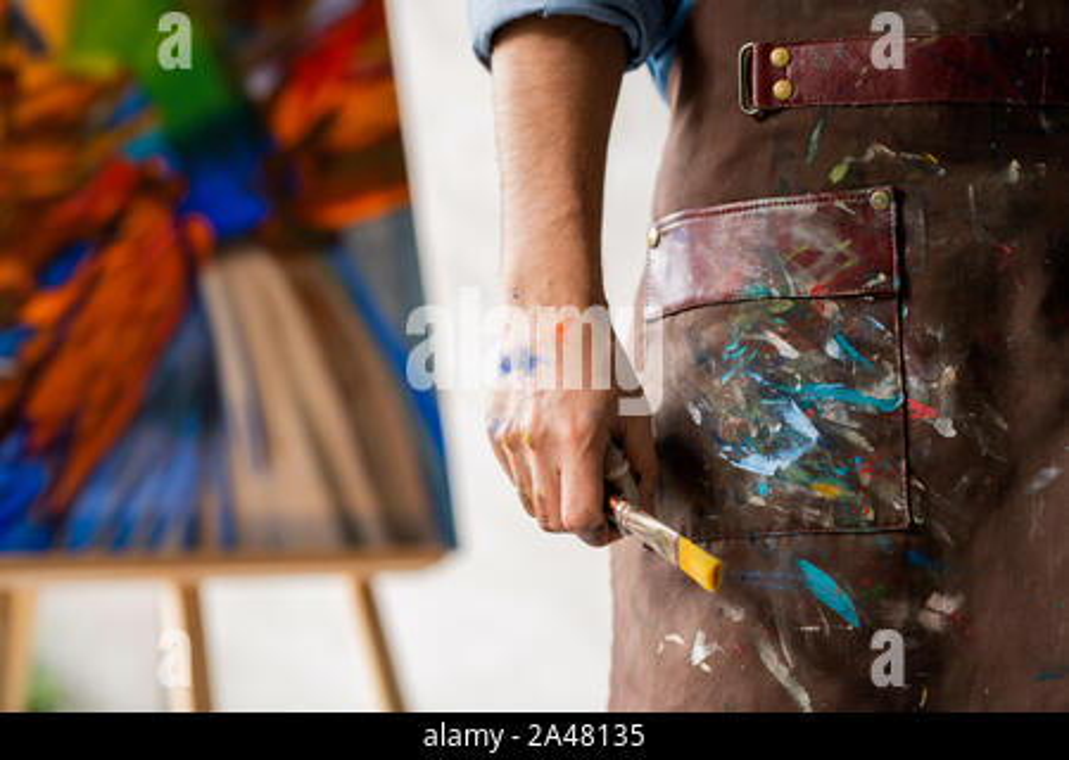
(1) Longest side of the metal buckle on apron at pixel x=747, y=81 — how long in inches? Just the number.
Solution: 1.5
(2) How far back from the lens is the metal buckle on apron at pixel x=747, y=81 in inches? Just the number.
Solution: 38.2
(3) narrower than 10 in, the apron pocket? Answer yes or no.
Solution: Yes.
